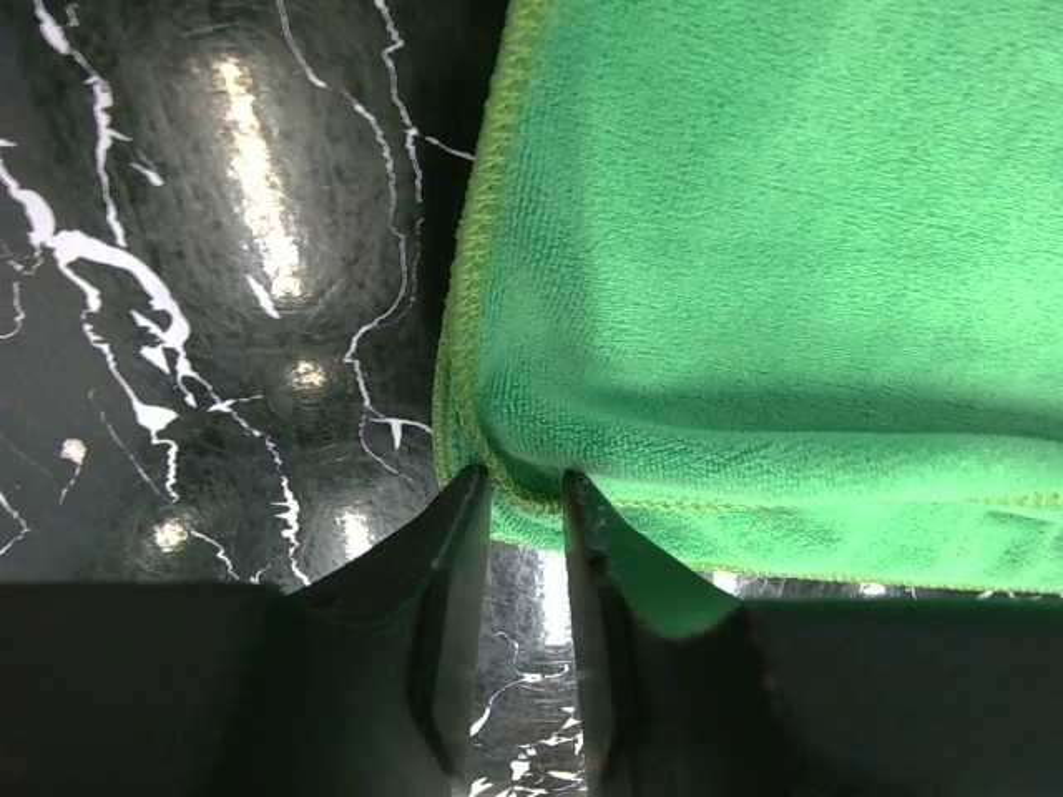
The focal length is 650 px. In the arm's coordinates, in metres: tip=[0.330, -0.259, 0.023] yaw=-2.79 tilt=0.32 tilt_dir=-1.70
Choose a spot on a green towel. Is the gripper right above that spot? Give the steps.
Green towel: at (758, 286)
Where the gripper would land: (525, 488)
Error right in the picture ≈ 0.049 m
Error up in the picture ≈ 0.045 m
Picture right, in the arm's axes = (cos(yaw), sin(yaw)) = (cos(-2.79), sin(-2.79)) = (-0.939, -0.344)
Picture up, in the arm's axes = (-sin(yaw), cos(yaw)) = (0.344, -0.939)
Move = error right * picture right + error up * picture up = 0.049 * (-0.939, -0.344) + 0.045 * (0.344, -0.939) = (-0.031, -0.059) m
Goal = tip + move = (0.330, -0.259) + (-0.031, -0.059) = (0.299, -0.318) m
Distance to move = sqrt((-0.031)^2 + (-0.059)^2) = 0.067 m
Lined up (within 0.02 m)? 0.067 >= 0.02, so no
